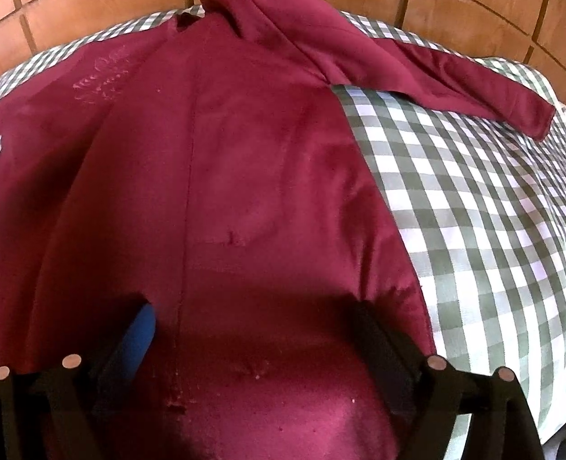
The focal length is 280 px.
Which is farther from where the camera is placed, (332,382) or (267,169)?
(267,169)

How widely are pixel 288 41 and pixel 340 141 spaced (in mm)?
110

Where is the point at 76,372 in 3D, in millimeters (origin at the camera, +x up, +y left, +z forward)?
(-42, 58, 55)

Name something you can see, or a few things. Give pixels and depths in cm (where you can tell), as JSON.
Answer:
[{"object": "green-and-white checked cover", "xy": [479, 210], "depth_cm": 16.1}, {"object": "pale printed logo", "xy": [103, 79]}, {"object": "maroon hooded jacket", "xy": [207, 165], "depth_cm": 13.4}]

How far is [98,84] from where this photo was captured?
0.179 metres

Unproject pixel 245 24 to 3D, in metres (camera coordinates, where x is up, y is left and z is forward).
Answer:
(0.176, 0.026, 0.188)

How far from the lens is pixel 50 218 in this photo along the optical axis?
12.0cm

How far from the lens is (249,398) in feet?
0.290

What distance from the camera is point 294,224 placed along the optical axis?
0.416ft

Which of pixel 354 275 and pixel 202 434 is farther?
pixel 354 275

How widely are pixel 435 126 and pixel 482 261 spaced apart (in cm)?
13.1

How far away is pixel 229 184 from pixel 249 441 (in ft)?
0.376

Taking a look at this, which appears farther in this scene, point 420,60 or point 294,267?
point 420,60

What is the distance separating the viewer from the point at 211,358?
0.095 metres

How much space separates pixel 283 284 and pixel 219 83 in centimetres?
13.6

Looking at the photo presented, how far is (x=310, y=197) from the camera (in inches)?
5.31

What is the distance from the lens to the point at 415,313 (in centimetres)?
11.3

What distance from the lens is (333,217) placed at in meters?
0.132
